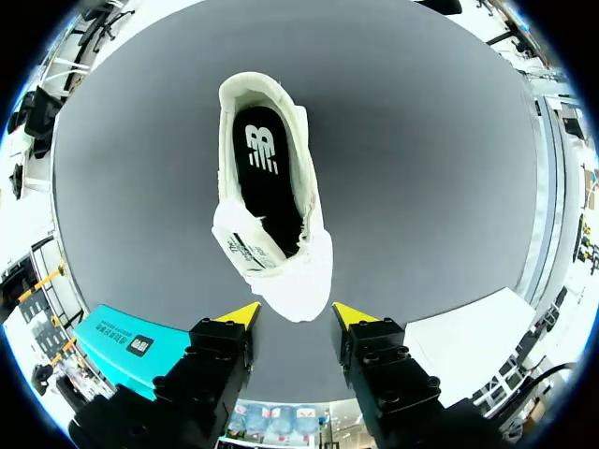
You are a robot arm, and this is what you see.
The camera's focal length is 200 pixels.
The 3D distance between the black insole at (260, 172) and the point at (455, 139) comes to 305 mm.
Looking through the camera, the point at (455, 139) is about 217 mm away.
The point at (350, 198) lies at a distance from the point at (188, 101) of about 276 mm.
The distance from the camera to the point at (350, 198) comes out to 249 mm.
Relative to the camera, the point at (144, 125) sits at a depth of 220 mm.
